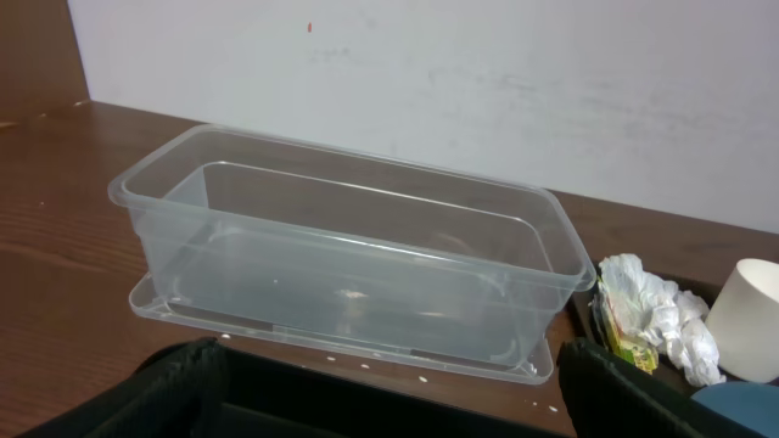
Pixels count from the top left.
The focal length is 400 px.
(1) Tell me how much farther the gripper must advance to line up with the white cup.
Solution: 17.4cm
(2) The gripper needs to line up with the tissue; what side-to-side move does that take?
Solution: 23.3cm right
(3) Robot, how far forward along the gripper's pointing direction is the tissue from your fingertips?
Solution: 20.1cm
(4) The white cup: left or right of the hand?
Solution: right
